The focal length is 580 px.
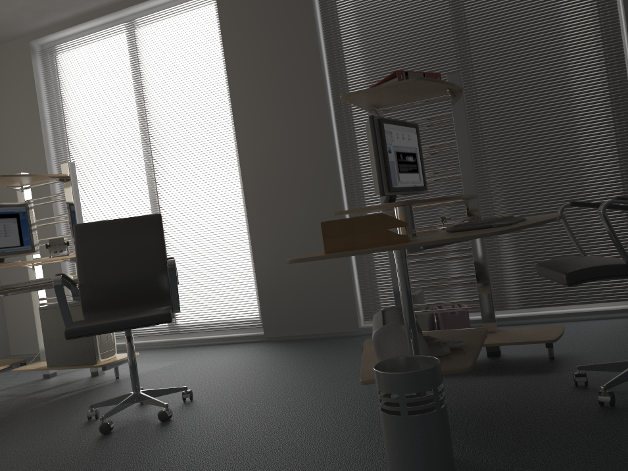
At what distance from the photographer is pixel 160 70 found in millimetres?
4975

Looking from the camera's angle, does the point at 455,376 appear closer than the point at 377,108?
Yes

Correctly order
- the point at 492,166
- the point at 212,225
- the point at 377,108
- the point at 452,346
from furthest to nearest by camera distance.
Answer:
the point at 212,225, the point at 492,166, the point at 377,108, the point at 452,346

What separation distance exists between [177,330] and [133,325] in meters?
2.38

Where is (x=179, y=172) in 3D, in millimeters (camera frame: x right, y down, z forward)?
(-1171, -548, 5080)

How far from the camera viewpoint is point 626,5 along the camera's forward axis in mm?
3595

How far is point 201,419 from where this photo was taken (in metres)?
2.80

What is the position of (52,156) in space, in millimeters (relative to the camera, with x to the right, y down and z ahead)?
(-2460, -747, 5473)

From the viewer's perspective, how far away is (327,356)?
3.78 metres

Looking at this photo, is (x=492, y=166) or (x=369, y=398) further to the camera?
(x=492, y=166)

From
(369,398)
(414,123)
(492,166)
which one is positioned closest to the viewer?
(369,398)

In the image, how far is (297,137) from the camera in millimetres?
4451

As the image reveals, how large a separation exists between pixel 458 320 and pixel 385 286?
0.71 m

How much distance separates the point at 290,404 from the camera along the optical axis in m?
2.83

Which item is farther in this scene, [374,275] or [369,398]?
[374,275]

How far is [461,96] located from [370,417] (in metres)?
1.76

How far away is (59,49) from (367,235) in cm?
446

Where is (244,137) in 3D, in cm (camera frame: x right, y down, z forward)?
(-55, -78, 462)

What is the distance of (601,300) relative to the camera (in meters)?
3.81

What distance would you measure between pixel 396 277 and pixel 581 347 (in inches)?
41.2

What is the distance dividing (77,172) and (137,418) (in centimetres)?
324

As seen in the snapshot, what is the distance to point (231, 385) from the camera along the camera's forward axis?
3372mm

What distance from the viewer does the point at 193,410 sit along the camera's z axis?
2.97 meters
